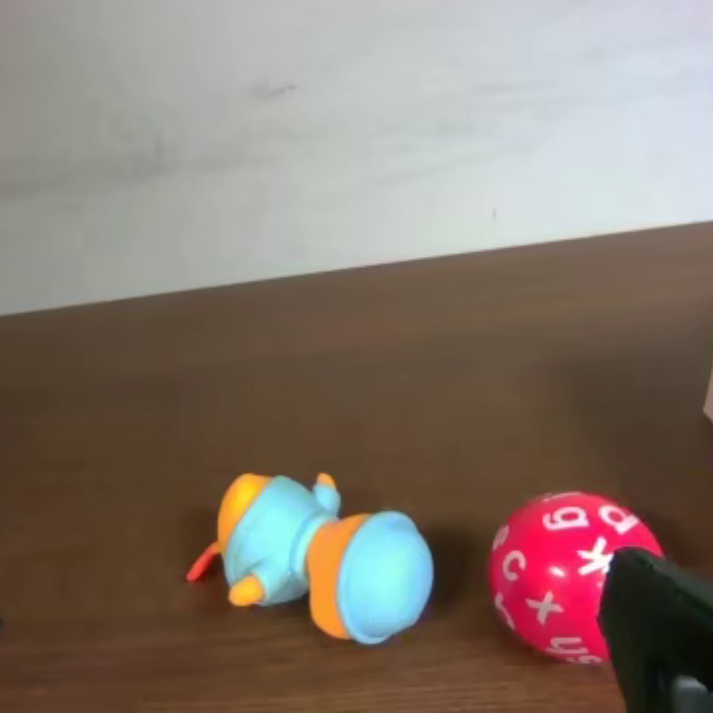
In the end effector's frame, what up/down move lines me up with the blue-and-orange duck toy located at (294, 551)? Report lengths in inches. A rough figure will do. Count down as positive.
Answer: 5
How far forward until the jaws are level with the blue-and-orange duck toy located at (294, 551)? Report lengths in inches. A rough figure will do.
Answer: 6
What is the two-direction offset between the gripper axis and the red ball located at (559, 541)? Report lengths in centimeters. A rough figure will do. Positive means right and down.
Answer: [9, 9]
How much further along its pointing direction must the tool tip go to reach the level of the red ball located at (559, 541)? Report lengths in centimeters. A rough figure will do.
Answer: 11
